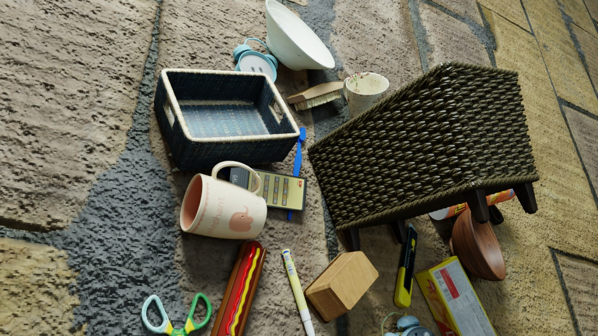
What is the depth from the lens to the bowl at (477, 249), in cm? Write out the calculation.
Edge pixels: (466, 209), (497, 281)
Physical span across the view: about 15.5 cm
Span in the image = sqrt((497 - 466)^2 + (281 - 209)^2) = 78 px
Focal length: about 430 px
Depth = focal length * physical span / span in the image = 430 * 15.5 / 78 = 85.4 cm
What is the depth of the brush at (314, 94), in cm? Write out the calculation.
Edge pixels: (288, 103), (343, 83)
Physical span across the view: about 11.2 cm
Span in the image = sqrt((343 - 288)^2 + (103 - 83)^2) = 59 px
Depth = focal length * physical span / span in the image = 430 * 11.2 / 59 = 81.6 cm
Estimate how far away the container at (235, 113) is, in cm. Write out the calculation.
Edge pixels: (157, 119), (294, 119)
Physical span across the view: about 21.1 cm
Span in the image = 294 - 157 = 137 px
Depth = focal length * physical span / span in the image = 430 * 21.1 / 137 = 66.2 cm
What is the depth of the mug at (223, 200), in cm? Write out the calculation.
Edge pixels: (180, 207), (267, 207)
Physical span across the view: about 12.1 cm
Span in the image = 267 - 180 = 87 px
Depth = focal length * physical span / span in the image = 430 * 12.1 / 87 = 59.8 cm
